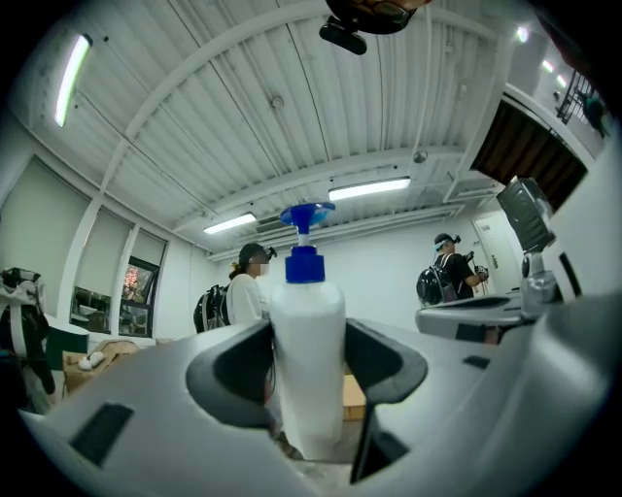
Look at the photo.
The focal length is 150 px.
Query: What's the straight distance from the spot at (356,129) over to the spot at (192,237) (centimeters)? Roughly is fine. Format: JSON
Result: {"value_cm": 366}
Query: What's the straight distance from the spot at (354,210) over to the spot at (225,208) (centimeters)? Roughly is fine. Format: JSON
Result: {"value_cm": 228}
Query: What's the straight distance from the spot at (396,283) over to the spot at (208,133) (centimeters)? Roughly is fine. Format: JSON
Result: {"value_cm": 356}
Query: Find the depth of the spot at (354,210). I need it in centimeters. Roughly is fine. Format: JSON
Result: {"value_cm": 275}
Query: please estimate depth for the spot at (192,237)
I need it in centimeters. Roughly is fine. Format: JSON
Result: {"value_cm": 279}
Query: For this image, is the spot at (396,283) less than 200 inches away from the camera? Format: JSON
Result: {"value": true}
